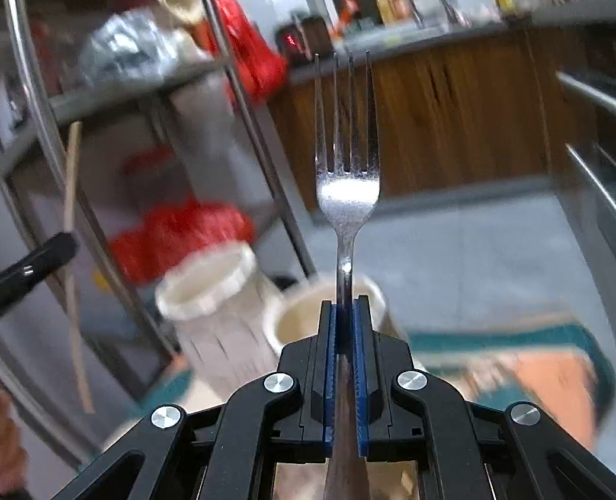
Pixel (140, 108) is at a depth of 99.6 centimetres.
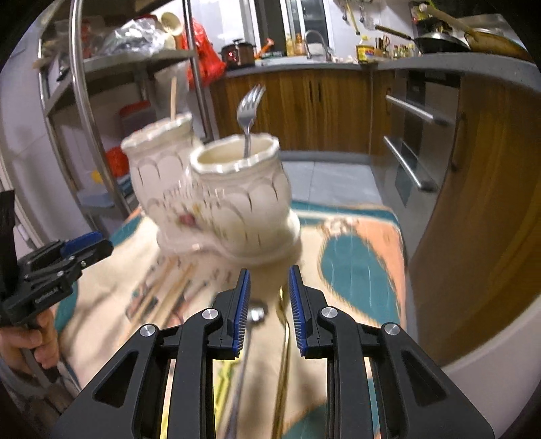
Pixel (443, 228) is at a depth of 40.9 centimetres.
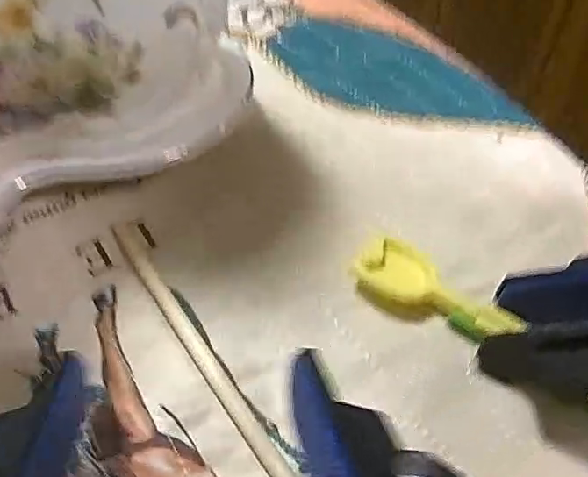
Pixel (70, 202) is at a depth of 17.3 centimetres.
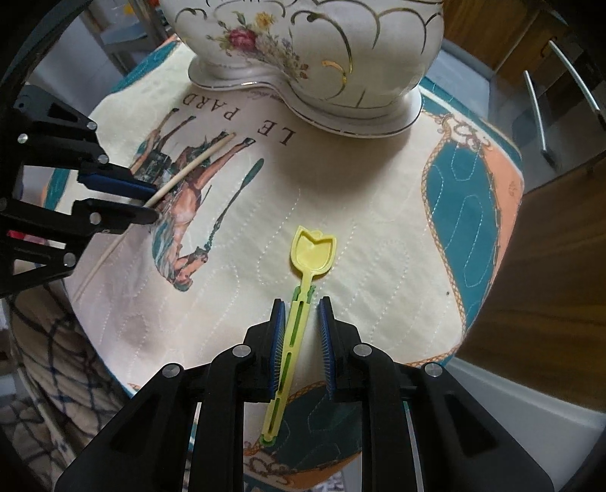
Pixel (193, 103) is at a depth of 14.9 centimetres.
